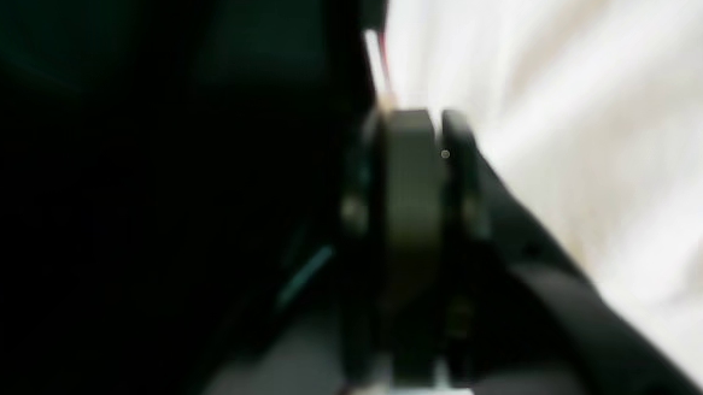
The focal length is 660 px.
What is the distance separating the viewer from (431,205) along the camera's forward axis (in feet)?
0.318

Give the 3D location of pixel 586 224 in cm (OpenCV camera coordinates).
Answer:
(5.3, 0.6, 14.3)

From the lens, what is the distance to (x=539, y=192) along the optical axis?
14.4cm

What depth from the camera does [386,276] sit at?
0.097 m

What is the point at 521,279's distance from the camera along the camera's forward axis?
7.7cm

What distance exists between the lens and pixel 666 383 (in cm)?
6.3

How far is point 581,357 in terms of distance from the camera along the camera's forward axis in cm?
6.5

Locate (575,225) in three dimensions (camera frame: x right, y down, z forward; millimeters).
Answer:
(50, 6, 143)

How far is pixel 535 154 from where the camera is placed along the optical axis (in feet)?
0.470

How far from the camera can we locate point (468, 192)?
3.73 inches

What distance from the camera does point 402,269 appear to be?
96mm
